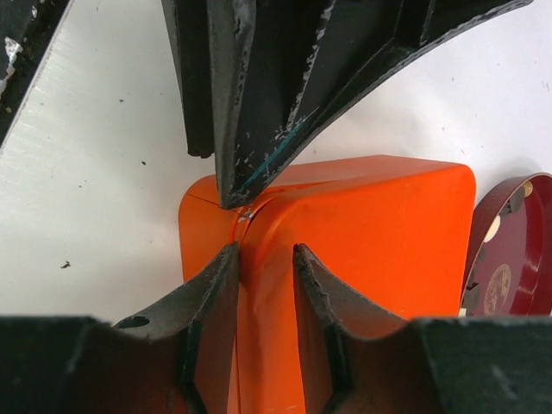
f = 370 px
camera range to the spot at 81,238 (millimetres): 166
the spot at 335,268 vs the spot at 198,332 nearer: spot at 198,332
the spot at 6,235 depth (millimetres): 148
camera depth of the spot at 138,258 (millimetres): 183
the spot at 314,272 depth value (millimetres): 109
the spot at 313,296 range from camera (millimetres): 92
distance the spot at 81,238 to the spot at 198,332 (millimetres): 123
